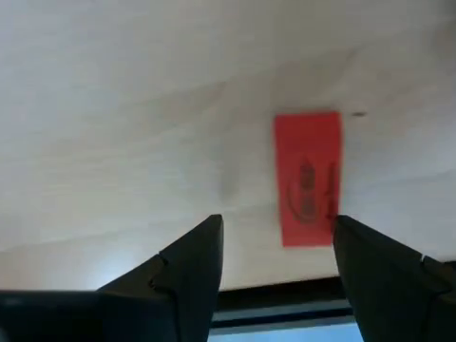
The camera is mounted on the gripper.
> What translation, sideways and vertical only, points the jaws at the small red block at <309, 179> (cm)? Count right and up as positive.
[1.3, 1.7]
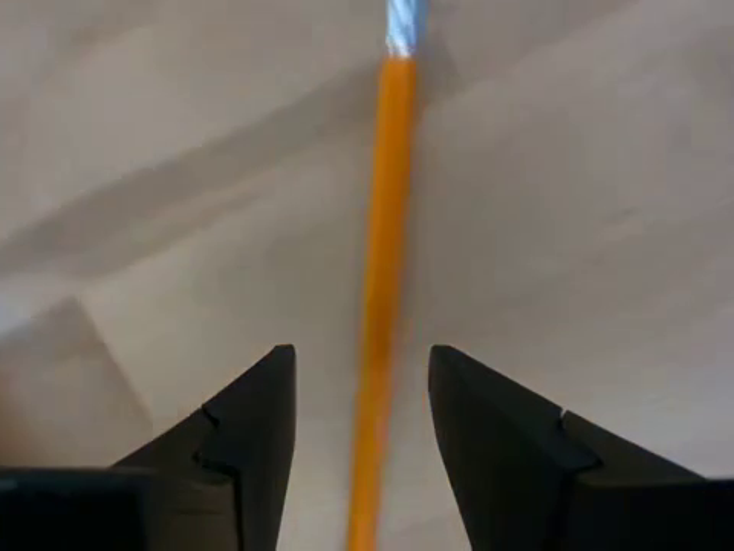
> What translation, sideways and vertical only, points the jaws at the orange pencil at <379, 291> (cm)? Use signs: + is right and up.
[0.7, 1.4]
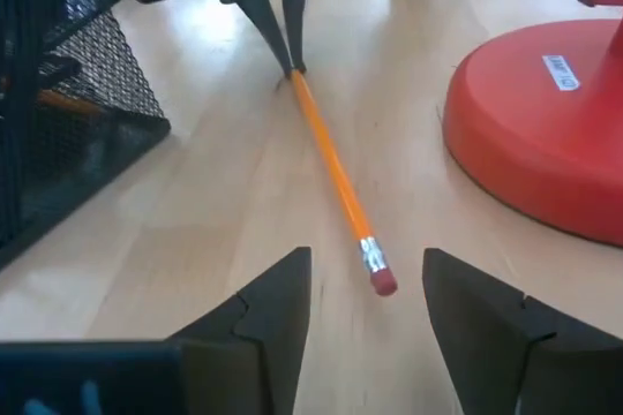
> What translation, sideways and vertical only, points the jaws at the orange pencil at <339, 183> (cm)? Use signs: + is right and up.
[-1.0, 0.8]
